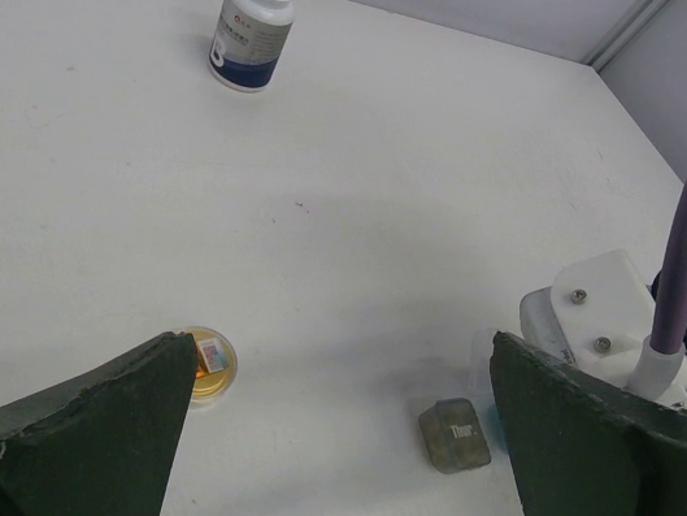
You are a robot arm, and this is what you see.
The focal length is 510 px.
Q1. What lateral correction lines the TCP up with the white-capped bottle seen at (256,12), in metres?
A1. Left 0.061 metres.

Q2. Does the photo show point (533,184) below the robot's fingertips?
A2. No.

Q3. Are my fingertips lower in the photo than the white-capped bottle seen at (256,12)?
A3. Yes.

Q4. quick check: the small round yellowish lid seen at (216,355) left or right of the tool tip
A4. Left.

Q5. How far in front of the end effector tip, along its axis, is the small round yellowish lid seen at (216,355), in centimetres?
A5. ~5.4 centimetres.

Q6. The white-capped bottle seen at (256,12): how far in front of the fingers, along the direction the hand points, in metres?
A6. ~0.281 metres.

